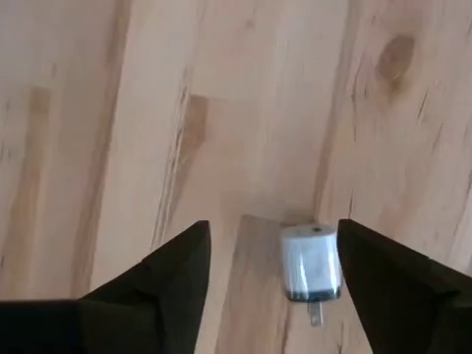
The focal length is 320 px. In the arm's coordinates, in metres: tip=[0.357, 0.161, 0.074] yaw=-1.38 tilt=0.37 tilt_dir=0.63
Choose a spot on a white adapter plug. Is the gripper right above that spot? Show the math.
White adapter plug: pixel (311, 265)
Spot straight below the gripper: (292, 205)
Offset right in the image ≈ 0.010 m
Offset up in the image ≈ -0.026 m
Image right, in the arm's axes = (cos(yaw), sin(yaw)) = (cos(-1.38), sin(-1.38)) = (0.190, -0.982)
Image up, in the arm's axes = (-sin(yaw), cos(yaw)) = (0.982, 0.190)
Move = offset right · image right + offset up · image up = 0.010 · (0.190, -0.982) + (-0.026) · (0.982, 0.190) = (-0.024, -0.015) m
Goal = tip + move = (0.357, 0.161) + (-0.024, -0.015) = (0.333, 0.146) m
Distance to move = √((-0.024)² + (-0.015)²) = 0.028 m
Lined up (within 0.02 m)? 0.028 ≥ 0.02, so no
